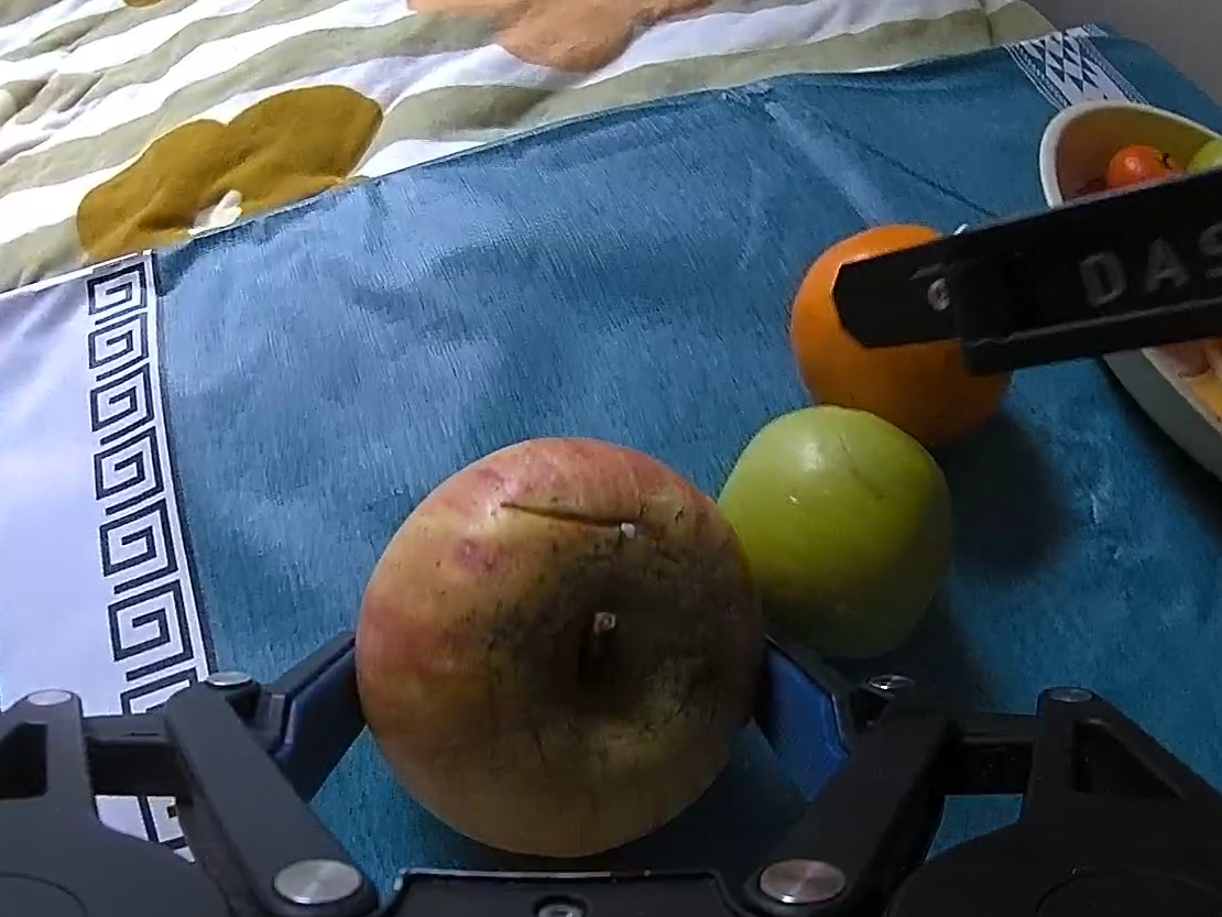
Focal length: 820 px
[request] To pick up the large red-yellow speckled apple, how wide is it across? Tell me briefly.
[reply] Somewhere near 2.4 inches.
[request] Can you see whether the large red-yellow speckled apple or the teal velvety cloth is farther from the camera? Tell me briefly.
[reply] The teal velvety cloth is further away.
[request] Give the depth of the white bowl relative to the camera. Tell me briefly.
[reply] Roughly 6.9 inches from the viewpoint.
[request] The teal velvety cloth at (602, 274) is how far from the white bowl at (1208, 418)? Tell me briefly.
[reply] My estimate is 7.3 inches.
